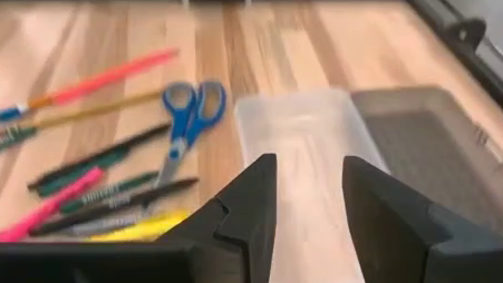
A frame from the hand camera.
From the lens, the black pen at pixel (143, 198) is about 338 mm away.
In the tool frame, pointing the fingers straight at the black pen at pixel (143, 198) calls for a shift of 137 mm to the left and 144 mm down.
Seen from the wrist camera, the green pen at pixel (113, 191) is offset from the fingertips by 167 mm to the left.
